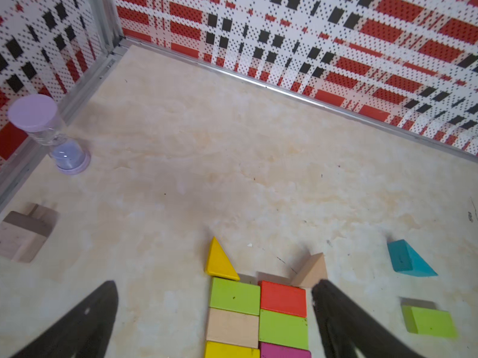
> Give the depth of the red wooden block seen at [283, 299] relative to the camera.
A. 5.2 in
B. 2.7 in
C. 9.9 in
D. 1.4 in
C.
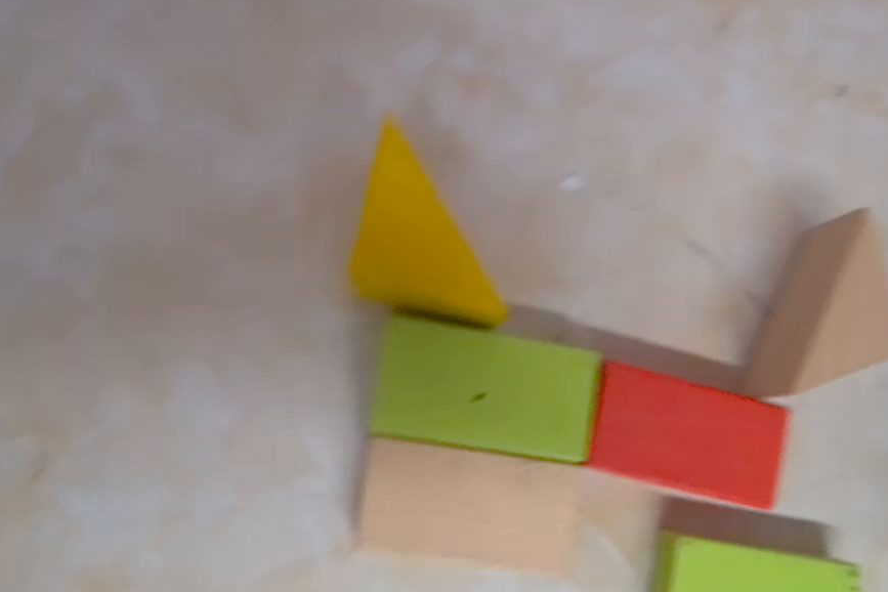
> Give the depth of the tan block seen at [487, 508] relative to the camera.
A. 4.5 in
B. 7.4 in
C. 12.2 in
B.
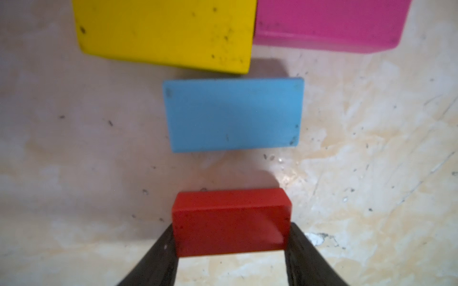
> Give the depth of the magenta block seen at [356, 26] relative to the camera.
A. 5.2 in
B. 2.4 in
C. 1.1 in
B.
